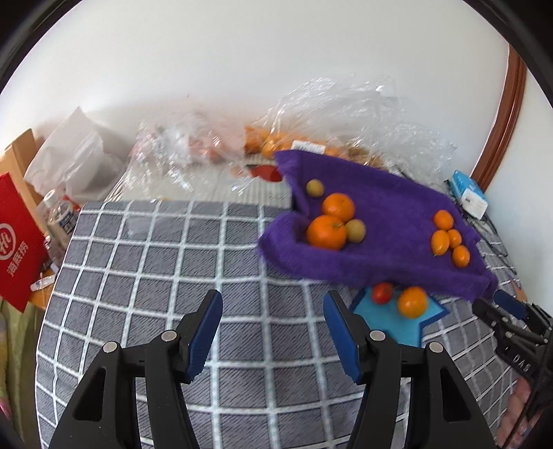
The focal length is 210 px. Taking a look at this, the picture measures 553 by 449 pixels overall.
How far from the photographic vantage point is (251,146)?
1.174ft

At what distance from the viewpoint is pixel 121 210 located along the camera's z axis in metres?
0.216

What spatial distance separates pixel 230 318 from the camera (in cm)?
16.9

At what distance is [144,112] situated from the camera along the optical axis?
346 millimetres

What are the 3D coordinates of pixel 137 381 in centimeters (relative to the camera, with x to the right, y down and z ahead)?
(-11.0, 11.4, 11.6)

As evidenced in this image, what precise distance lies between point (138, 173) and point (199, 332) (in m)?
0.245

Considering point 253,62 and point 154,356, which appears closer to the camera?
point 154,356

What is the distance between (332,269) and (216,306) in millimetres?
124

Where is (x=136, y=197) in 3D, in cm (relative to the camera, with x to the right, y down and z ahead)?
(-17.5, -5.3, 22.7)

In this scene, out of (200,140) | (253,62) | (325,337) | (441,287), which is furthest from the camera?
(253,62)

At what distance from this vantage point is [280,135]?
346 mm

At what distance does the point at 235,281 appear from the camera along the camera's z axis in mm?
193

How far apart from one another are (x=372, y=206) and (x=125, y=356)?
1.084ft

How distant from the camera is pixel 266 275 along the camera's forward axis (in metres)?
0.200

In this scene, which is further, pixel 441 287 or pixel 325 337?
pixel 441 287

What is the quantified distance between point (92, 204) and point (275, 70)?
15.34 inches

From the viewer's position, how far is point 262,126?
346mm
